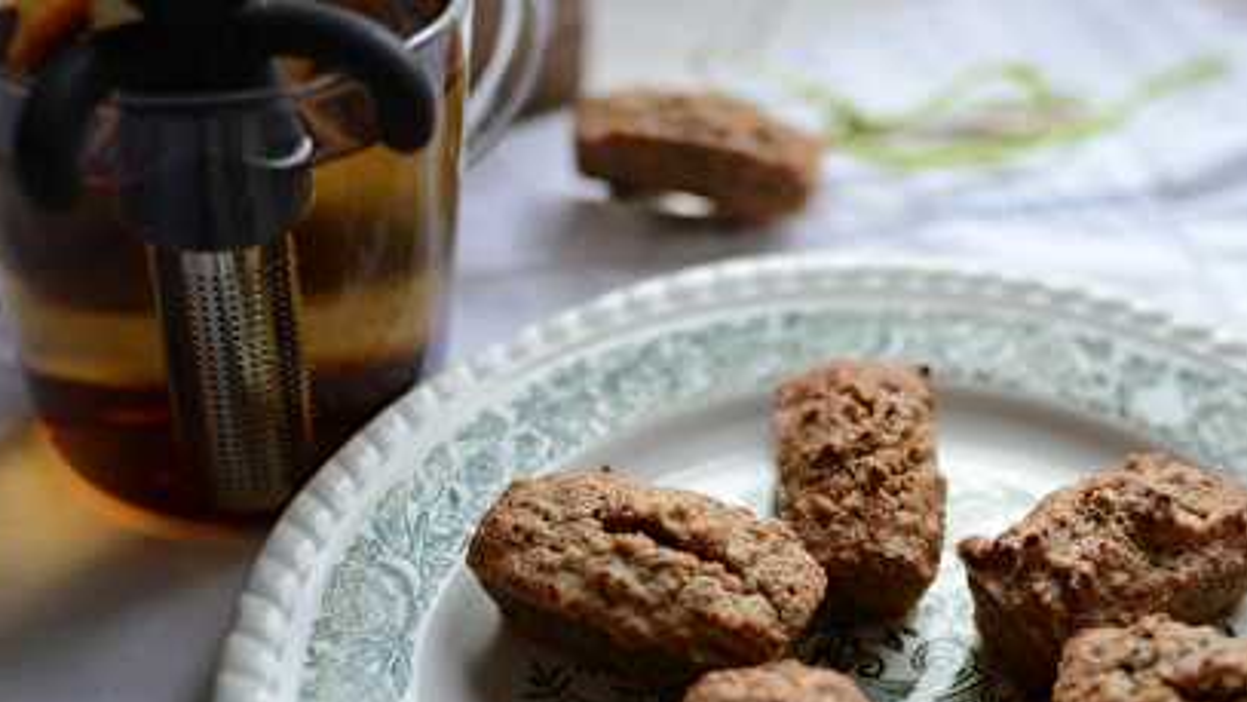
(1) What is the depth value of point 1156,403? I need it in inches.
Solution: around 26.0 in
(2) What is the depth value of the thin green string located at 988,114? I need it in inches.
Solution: around 31.1 in
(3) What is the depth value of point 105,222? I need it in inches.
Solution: around 23.3 in
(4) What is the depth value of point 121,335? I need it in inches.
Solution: around 24.2 in
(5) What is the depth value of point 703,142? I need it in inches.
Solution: around 28.8 in
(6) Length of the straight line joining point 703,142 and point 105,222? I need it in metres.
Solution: around 0.190 m
